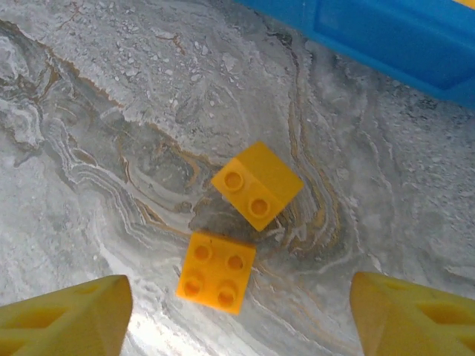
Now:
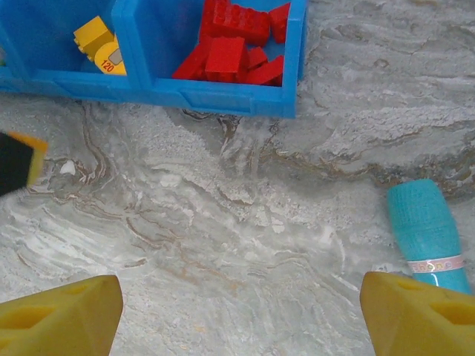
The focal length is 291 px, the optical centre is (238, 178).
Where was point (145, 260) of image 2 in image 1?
out of view
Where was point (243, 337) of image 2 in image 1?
out of view
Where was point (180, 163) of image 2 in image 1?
out of view
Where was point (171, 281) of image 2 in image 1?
out of view
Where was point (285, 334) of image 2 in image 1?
out of view
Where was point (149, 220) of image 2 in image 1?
out of view
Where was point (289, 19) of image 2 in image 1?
out of view
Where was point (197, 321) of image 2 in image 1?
out of view
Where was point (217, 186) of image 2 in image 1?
out of view
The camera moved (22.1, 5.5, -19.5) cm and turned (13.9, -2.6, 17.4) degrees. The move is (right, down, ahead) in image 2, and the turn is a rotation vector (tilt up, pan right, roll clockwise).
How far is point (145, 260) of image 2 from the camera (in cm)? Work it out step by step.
Match in image 1: out of view, so can't triangulate
Estimated depth ≈ 29.4 cm
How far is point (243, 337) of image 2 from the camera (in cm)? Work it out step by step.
Match in image 1: out of view, so can't triangulate
Estimated depth ≈ 25.6 cm
